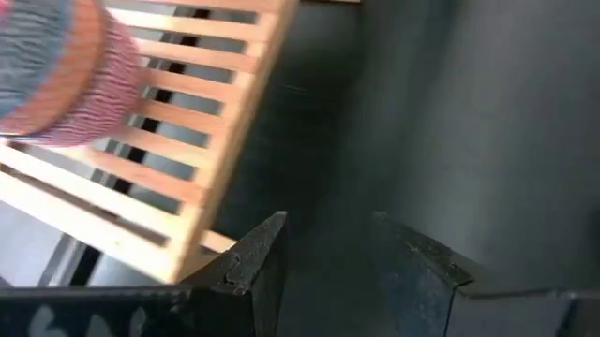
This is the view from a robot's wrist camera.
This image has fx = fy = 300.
The camera is separated from the spot at 129,253 by 0.224 meters.
The spot at 541,262 sits 0.295 meters from the camera.
The spot at 48,116 lies at roughly 0.190 meters from the camera.
